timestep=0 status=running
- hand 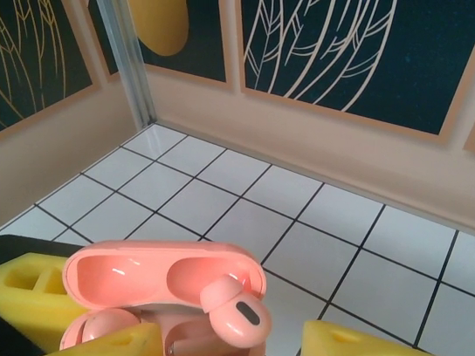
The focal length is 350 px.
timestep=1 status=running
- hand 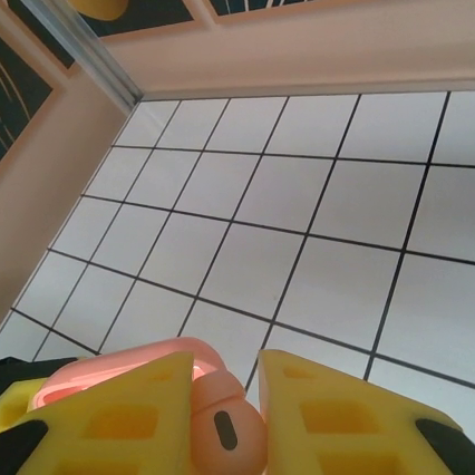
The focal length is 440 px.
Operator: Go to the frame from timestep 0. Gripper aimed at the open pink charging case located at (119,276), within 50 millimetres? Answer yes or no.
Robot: yes
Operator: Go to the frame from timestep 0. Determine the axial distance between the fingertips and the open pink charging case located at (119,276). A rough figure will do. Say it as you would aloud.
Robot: sixteen millimetres
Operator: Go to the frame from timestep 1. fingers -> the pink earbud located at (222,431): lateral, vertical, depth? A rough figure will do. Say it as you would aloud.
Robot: left one millimetre, down two millimetres and back twelve millimetres
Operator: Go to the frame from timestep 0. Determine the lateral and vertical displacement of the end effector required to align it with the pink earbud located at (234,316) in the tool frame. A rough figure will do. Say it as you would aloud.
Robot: right one millimetre and up eight millimetres
